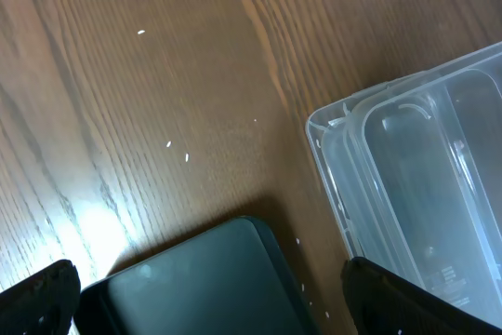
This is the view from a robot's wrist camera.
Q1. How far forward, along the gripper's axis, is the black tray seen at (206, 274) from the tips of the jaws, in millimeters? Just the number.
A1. 148

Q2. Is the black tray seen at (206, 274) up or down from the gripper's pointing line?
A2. down

